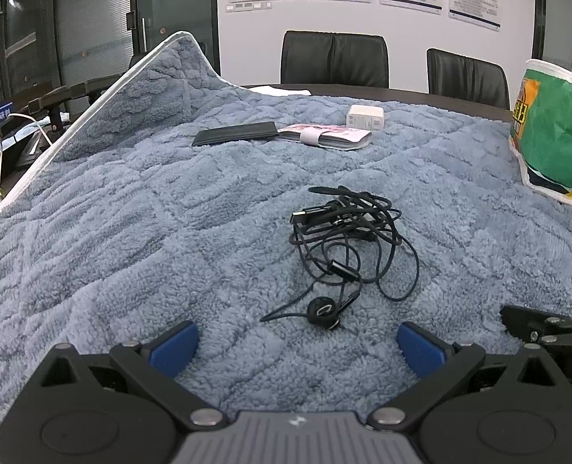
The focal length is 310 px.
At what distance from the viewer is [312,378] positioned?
11.3cm

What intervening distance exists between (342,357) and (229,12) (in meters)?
2.96

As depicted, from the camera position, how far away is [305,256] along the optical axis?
0.17 metres

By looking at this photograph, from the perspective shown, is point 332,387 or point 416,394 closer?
point 416,394

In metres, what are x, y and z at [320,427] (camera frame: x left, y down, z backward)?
(-0.006, 0.036, -0.050)

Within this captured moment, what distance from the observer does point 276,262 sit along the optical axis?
0.544 feet

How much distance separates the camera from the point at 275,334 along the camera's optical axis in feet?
0.43

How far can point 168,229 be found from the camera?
0.19 metres

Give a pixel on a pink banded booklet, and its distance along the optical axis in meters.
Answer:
[327,135], 0.315 meters

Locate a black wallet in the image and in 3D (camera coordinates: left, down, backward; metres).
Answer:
(234, 133), at (0.059, -0.113, -0.343)

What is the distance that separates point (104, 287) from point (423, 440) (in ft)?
0.53

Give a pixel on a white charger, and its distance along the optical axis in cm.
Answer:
(365, 117), 40.0 cm

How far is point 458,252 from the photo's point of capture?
17.0 centimetres

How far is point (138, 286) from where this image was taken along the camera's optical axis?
0.491 ft

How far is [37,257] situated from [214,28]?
9.465 ft

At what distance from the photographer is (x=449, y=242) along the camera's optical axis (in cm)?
17.8

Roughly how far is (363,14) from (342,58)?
5.250 feet

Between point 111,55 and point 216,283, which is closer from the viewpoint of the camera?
point 216,283

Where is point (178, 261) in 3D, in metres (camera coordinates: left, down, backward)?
(0.060, 0.016, -0.167)

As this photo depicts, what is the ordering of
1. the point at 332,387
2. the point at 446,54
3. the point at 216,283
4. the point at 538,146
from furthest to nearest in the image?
the point at 446,54
the point at 538,146
the point at 216,283
the point at 332,387

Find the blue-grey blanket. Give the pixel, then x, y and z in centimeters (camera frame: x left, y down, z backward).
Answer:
[134,235], at (9.6, 0.1, -18.3)

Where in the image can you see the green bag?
[569,144]
